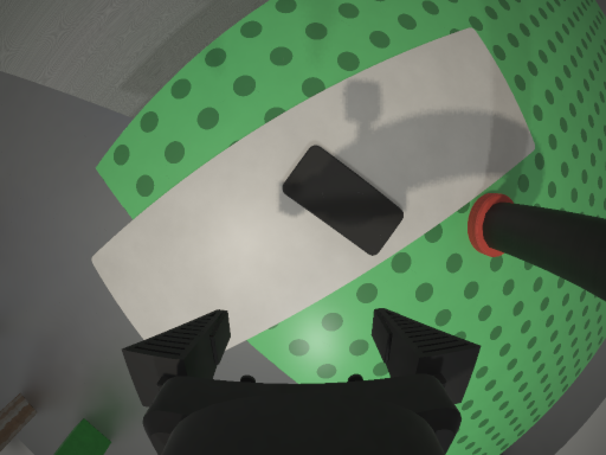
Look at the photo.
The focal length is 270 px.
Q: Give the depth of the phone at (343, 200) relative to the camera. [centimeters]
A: Approx. 31.4 centimeters.
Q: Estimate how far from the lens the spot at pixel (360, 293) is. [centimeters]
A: Approx. 34.2 centimeters.
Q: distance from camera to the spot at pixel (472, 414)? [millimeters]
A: Approx. 396 millimeters.
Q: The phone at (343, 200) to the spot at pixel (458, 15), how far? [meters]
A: Approx. 0.354 meters.
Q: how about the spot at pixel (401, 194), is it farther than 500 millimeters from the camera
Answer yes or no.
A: No.
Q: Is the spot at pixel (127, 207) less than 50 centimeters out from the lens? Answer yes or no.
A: Yes.
